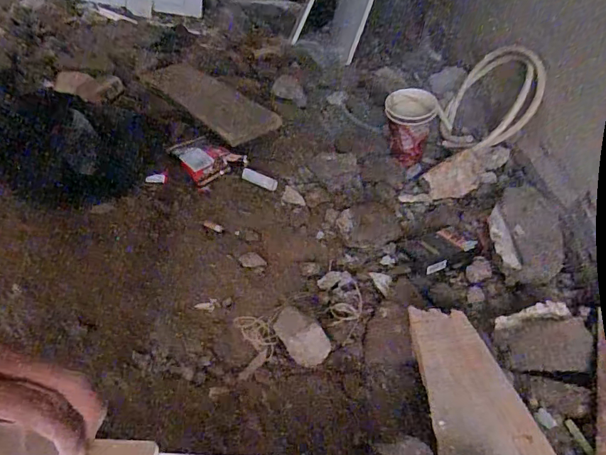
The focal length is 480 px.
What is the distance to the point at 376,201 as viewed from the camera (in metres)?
0.691

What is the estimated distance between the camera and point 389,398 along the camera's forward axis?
16.58 inches

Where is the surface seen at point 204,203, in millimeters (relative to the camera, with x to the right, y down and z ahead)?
(-134, -32, 652)

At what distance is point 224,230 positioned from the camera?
0.614 metres

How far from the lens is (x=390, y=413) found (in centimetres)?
40.7

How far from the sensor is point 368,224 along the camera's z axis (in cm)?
64.3

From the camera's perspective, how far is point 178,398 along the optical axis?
16.66 inches

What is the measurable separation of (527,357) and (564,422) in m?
0.066

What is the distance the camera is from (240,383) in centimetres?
44.0

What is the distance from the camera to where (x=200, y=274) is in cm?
55.1

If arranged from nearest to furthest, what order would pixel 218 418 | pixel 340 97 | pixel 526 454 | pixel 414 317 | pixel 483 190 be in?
pixel 526 454, pixel 218 418, pixel 414 317, pixel 483 190, pixel 340 97

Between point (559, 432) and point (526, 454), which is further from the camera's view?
point (559, 432)

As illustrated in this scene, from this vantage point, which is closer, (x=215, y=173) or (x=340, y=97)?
(x=215, y=173)

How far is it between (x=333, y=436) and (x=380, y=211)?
1.130 ft

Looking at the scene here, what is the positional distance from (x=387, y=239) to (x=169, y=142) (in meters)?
0.358

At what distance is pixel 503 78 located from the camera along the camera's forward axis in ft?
2.466

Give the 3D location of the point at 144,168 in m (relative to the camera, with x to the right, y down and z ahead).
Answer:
(-0.228, -0.084, 0.688)

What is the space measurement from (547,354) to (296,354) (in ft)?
0.809

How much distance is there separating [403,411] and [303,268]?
0.215 m

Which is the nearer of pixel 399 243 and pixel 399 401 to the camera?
pixel 399 401

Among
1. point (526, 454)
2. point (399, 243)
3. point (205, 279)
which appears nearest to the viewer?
point (526, 454)

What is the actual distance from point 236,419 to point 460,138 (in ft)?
1.826

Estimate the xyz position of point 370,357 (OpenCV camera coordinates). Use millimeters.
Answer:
(65, 126, 464)
